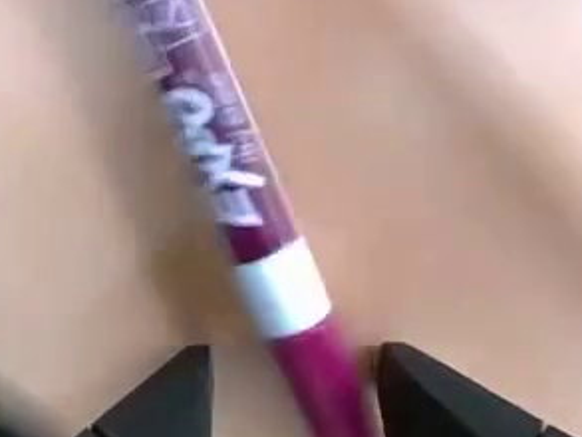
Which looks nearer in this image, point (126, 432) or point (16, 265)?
point (126, 432)

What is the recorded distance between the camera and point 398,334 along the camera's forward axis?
0.114 metres

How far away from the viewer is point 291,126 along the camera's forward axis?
10.2 cm

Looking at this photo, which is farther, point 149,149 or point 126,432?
point 149,149

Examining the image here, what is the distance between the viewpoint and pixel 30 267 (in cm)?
10.2

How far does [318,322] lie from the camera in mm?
101

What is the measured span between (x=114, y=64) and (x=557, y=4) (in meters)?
0.067

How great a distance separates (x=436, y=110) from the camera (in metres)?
0.104

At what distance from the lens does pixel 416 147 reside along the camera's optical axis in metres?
0.105

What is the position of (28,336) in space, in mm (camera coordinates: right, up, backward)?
(-45, -20, -105)

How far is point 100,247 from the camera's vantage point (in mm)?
103

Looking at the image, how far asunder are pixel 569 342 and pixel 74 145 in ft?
0.302

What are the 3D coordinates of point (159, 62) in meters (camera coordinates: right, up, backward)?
(-0.018, 0.021, -0.089)

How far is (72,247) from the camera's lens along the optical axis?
10.2 cm

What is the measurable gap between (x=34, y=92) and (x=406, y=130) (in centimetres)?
5.8

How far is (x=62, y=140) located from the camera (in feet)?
0.322

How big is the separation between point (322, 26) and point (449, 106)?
0.024 metres

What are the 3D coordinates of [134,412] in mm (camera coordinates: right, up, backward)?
(-19, -23, -75)

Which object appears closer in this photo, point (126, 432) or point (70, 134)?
point (126, 432)

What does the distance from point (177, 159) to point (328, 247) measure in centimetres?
2.9

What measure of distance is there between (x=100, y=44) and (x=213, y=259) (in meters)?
0.037
